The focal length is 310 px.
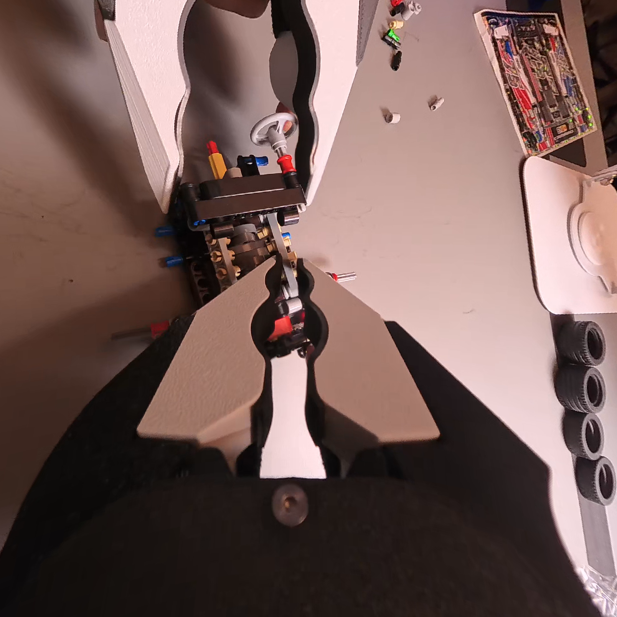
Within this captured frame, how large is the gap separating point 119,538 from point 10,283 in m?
0.14

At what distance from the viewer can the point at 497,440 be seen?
67 mm

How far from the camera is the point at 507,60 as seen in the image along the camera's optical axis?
0.33 m

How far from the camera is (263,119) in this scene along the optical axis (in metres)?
0.14

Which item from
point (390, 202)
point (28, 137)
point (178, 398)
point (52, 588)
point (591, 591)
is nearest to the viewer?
point (52, 588)

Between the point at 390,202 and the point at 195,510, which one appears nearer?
the point at 195,510

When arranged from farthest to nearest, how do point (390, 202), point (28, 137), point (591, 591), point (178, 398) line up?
1. point (591, 591)
2. point (390, 202)
3. point (28, 137)
4. point (178, 398)

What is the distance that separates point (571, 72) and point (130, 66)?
0.56m

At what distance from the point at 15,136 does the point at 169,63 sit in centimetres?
9.1

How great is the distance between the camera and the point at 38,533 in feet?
0.16

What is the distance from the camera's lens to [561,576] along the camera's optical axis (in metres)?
0.05

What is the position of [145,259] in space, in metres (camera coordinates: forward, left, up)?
(0.151, 0.083, 0.026)

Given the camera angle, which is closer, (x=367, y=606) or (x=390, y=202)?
(x=367, y=606)

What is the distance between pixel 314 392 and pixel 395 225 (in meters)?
0.19

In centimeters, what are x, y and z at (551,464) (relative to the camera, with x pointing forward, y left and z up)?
(30.6, -21.9, -14.0)

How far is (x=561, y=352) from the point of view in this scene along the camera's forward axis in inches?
12.82

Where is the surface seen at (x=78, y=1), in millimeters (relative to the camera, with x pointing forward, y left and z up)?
(140, 118, 157)

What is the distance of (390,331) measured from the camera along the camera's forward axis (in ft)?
0.30

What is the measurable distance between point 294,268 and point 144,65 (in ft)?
0.31

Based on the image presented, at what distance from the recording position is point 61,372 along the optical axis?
133 mm

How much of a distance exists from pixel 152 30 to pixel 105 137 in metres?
0.08

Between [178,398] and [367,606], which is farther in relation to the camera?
[178,398]

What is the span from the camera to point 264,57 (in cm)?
19.0
